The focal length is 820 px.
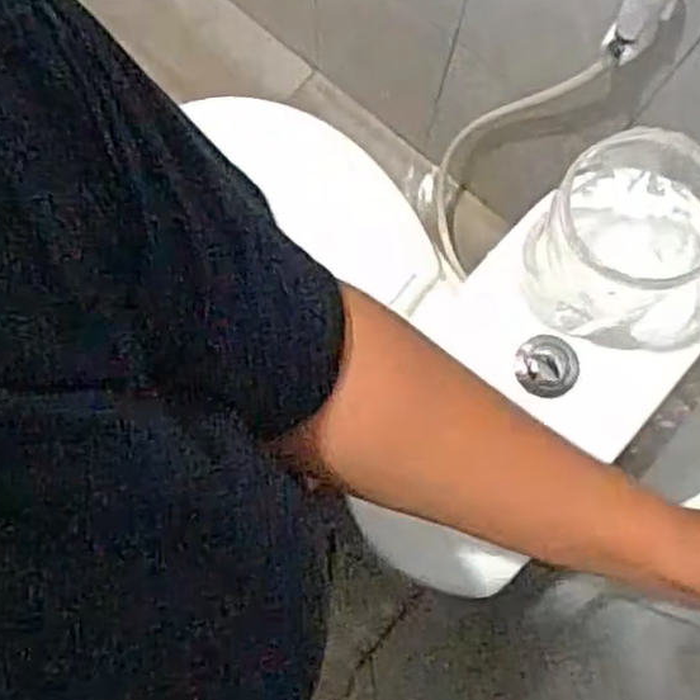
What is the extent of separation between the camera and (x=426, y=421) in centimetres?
38.3

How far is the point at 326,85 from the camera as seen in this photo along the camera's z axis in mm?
1434

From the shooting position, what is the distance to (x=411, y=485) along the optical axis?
0.390m

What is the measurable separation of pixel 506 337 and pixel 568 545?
0.864 feet

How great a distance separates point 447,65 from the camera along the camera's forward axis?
1.184 metres

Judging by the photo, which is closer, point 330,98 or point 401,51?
point 401,51

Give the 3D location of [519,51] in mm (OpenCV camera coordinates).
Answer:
(222, -391, 1064)

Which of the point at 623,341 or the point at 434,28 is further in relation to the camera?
the point at 434,28

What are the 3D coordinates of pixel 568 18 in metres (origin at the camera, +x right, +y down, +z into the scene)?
(0.251, -0.380, 0.932)

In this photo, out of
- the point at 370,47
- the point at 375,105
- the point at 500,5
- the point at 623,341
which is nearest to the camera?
the point at 623,341

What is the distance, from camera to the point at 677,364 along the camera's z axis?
0.627 meters

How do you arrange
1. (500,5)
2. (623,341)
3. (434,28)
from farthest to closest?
(434,28)
(500,5)
(623,341)

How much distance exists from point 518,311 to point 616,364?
0.275 feet

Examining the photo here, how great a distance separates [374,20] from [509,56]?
212 millimetres

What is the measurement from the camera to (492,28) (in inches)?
41.61

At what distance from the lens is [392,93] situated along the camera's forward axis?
4.358 ft

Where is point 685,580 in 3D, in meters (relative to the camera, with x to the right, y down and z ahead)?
(0.159, 0.109, 0.398)

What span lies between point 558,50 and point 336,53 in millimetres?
417

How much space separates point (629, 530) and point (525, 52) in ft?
2.693

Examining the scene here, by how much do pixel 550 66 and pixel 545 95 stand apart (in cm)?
9.0

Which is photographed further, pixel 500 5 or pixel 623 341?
pixel 500 5

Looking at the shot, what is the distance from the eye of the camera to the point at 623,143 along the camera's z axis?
50.5cm

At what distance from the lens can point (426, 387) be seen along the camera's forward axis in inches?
15.14
